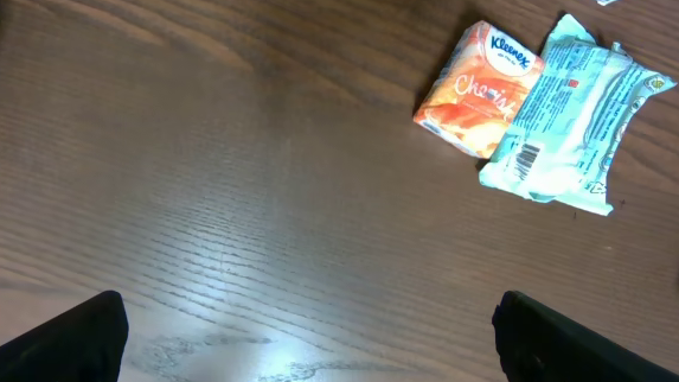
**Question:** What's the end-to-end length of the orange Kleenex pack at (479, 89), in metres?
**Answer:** Around 0.074 m.

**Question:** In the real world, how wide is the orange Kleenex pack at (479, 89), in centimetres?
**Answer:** Around 5.3 cm.

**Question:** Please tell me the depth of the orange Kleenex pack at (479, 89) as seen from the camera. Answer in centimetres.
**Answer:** Around 24.1 cm.

